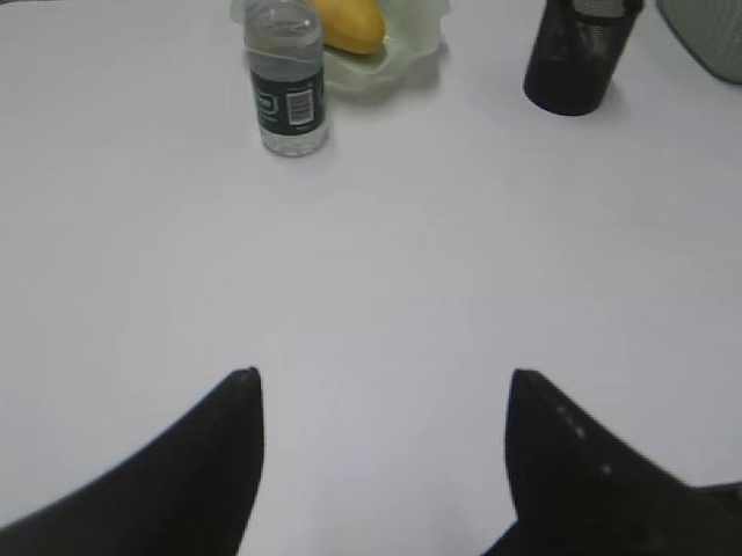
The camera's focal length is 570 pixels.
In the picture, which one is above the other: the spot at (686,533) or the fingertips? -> The fingertips appear above the spot at (686,533) in the picture.
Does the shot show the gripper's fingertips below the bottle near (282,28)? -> Yes.
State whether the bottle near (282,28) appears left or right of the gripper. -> Left, as far as I can tell.
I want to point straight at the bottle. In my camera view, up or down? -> Nudge it up.
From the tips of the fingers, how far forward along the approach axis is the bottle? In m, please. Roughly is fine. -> 0.32 m more.
